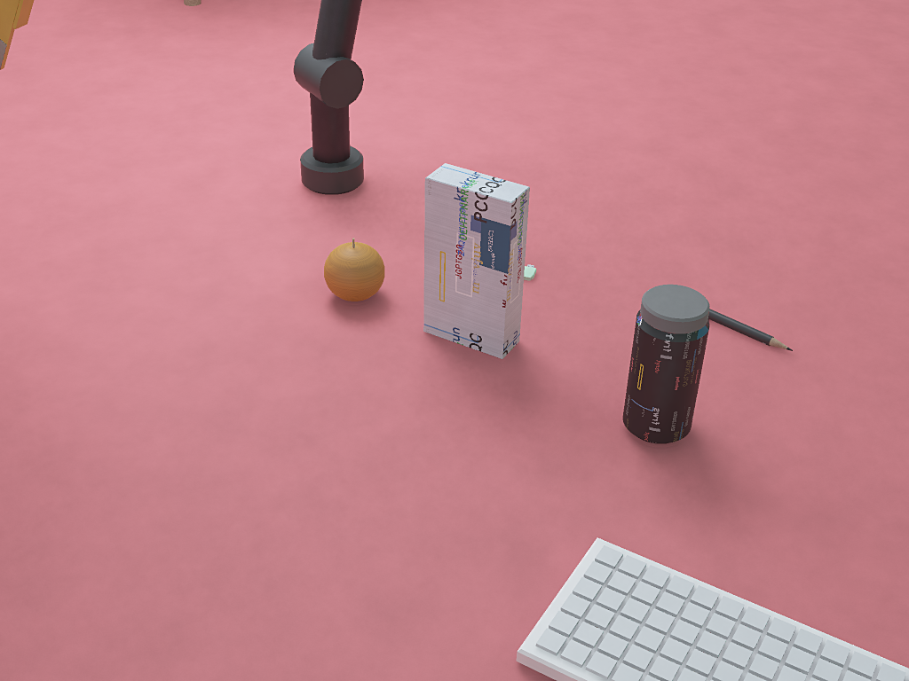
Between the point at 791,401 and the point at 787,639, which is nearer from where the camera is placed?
the point at 787,639

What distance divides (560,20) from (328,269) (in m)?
0.892

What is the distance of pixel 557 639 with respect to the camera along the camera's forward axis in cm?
79.8

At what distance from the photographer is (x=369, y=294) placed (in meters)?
1.154

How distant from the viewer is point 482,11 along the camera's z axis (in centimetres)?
188.9

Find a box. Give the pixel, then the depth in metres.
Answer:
(474, 258), 1.050 metres

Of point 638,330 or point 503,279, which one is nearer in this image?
point 638,330

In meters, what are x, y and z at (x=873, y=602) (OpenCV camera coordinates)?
(0.311, 0.195, 0.855)

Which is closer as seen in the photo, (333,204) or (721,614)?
(721,614)

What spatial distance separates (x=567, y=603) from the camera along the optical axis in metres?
0.825

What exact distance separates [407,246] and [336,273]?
146 millimetres

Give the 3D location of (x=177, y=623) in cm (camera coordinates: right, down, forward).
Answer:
(-19.8, 20.3, 82.3)

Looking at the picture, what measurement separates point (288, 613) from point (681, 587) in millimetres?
286

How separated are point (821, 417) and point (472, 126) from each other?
2.214 ft

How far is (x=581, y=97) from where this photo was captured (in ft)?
5.282

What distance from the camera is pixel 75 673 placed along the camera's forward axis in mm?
786

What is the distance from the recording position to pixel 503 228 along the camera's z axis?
101.6cm

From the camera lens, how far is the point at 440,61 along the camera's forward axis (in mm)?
1705
